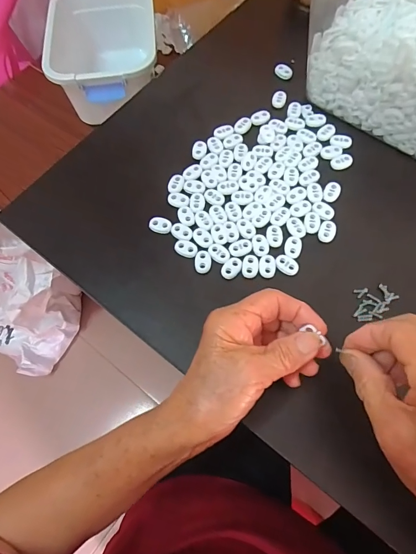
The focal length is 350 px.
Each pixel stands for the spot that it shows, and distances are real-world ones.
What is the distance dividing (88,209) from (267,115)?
0.227 metres

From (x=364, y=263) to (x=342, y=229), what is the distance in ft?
0.127

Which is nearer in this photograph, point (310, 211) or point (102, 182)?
point (310, 211)

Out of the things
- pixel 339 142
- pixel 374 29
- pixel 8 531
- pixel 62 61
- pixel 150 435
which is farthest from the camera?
pixel 62 61

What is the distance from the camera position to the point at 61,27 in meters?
0.707

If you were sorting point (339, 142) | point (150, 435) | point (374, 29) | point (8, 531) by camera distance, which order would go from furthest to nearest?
point (339, 142) > point (374, 29) > point (8, 531) > point (150, 435)

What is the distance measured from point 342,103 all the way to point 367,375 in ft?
0.983

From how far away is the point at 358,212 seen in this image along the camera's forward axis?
0.349 meters

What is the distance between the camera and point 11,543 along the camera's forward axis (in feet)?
0.847

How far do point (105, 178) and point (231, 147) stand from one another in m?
0.150

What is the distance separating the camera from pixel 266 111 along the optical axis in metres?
0.400

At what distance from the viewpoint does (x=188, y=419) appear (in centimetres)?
21.9

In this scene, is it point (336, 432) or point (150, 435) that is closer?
point (150, 435)

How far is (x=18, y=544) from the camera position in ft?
0.840

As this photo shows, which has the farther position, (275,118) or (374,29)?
(275,118)

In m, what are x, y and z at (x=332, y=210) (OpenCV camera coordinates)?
(0.122, -0.065, 0.347)

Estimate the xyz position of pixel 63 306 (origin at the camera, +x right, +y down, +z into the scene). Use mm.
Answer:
(-422, 87, 1034)

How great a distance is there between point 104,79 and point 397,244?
1.827 feet

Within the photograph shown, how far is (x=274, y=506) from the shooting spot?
40.7 centimetres

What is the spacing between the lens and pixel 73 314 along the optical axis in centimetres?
107.4

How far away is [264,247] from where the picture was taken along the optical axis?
336 mm

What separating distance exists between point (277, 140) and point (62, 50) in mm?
601

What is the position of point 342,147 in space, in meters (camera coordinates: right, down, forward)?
(0.143, -0.138, 0.377)
